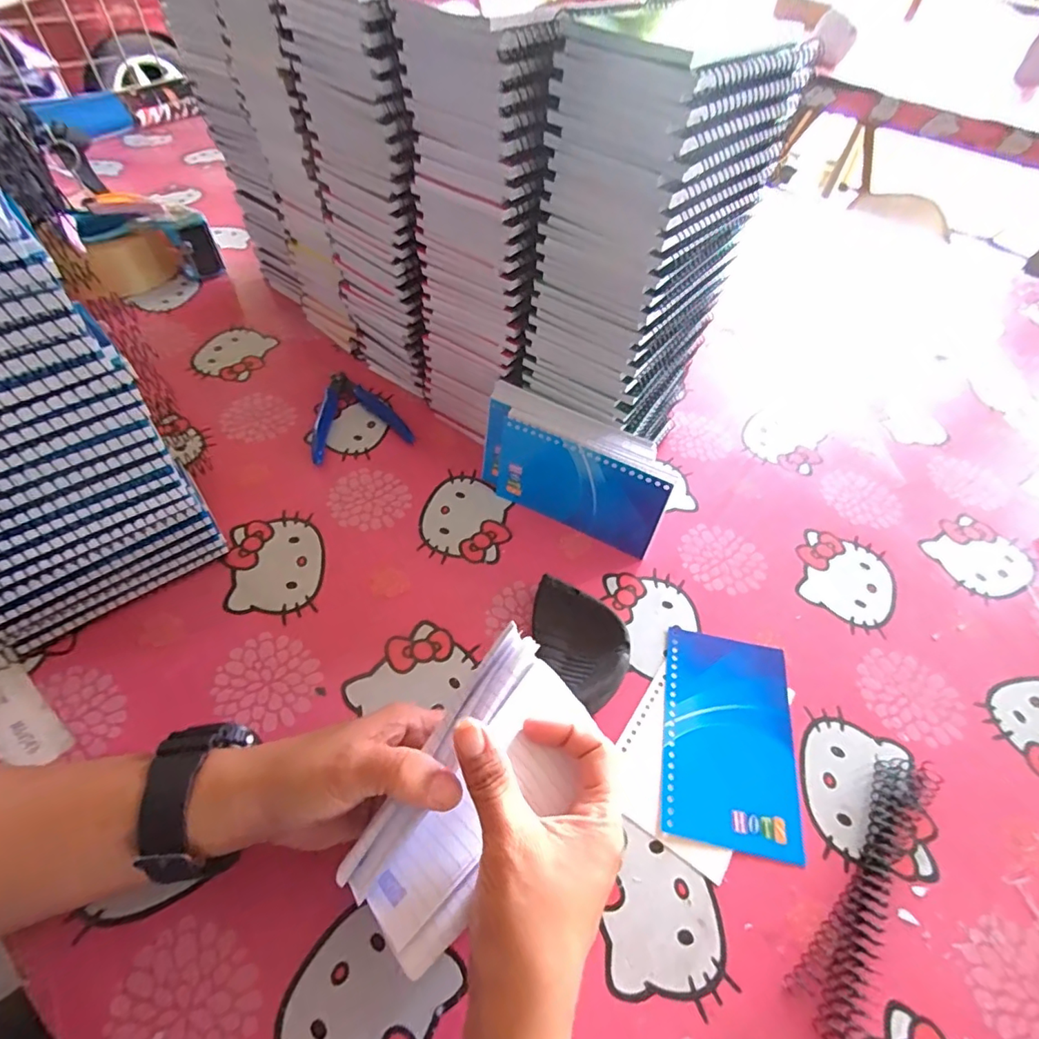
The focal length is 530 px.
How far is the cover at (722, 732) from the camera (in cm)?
33.6
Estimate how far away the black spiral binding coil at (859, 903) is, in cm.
28.7
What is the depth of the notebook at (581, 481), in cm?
41.0
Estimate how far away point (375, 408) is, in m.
0.491
